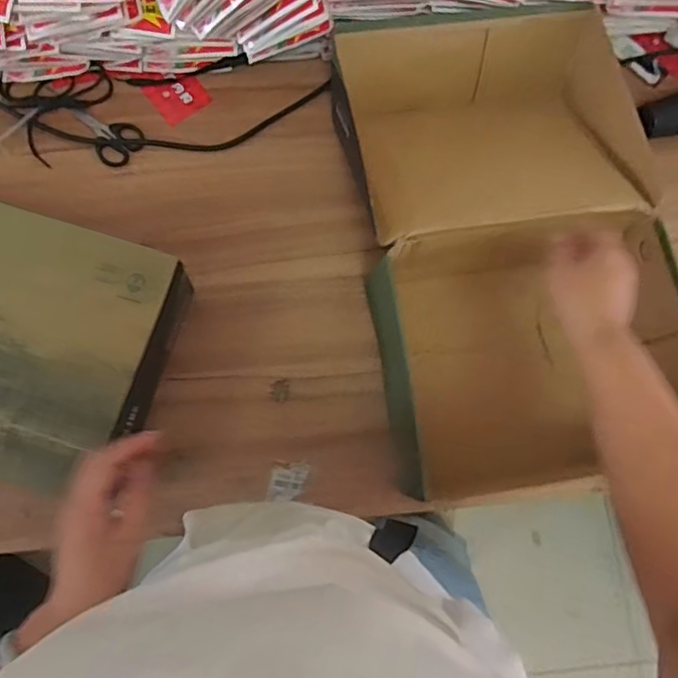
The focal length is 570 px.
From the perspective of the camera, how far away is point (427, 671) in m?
0.239

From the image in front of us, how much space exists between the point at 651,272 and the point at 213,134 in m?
0.564

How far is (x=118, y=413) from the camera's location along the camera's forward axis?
53.5cm

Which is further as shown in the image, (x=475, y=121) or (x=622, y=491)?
(x=475, y=121)

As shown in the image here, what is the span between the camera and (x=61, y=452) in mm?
518

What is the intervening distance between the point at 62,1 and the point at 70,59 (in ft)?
0.341

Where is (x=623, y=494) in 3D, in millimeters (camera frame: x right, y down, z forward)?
(191, 103, 414)

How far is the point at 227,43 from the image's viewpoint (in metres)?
0.699

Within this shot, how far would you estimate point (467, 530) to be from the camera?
144.5 centimetres

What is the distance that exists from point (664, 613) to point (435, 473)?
1.264 ft

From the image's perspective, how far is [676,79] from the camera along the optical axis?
815 mm

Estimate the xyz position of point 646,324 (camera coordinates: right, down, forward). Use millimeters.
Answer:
(342, -21, 669)

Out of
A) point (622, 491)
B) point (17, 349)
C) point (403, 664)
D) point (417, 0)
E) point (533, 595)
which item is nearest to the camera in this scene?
point (403, 664)

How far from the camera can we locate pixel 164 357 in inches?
25.88

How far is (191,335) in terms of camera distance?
26.79 inches

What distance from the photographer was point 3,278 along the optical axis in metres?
0.528

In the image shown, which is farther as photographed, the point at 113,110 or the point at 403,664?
the point at 113,110

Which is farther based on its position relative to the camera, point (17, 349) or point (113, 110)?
point (113, 110)

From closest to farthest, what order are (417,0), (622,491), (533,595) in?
(622,491) < (417,0) < (533,595)

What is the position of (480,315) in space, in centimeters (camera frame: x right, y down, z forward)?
(17.5, -3.4, 73.4)

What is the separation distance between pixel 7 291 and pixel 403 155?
46.0cm

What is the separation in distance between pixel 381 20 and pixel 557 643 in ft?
4.365

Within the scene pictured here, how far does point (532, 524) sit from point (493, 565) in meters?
0.134
